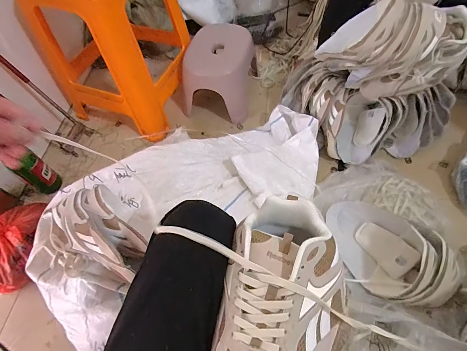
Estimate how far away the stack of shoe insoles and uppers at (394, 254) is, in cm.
64.8
